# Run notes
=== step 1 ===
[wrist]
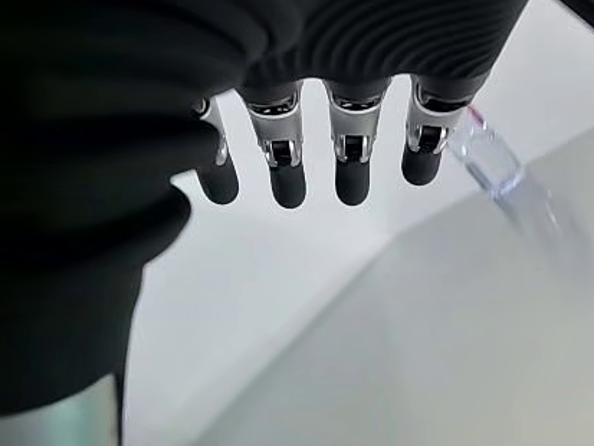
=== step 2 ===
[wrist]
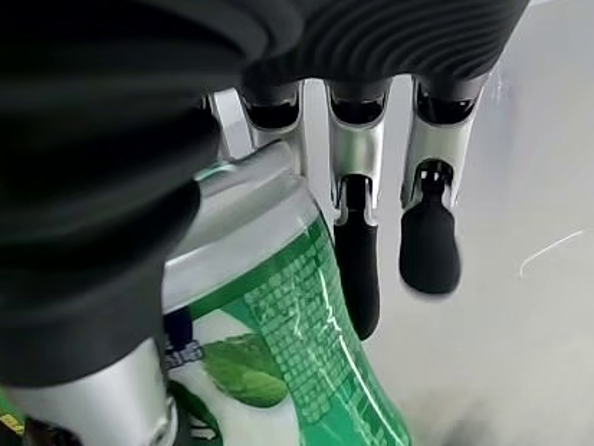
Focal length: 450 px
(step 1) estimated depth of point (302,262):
759 millimeters
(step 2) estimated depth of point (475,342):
158 millimeters
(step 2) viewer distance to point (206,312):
91 millimeters
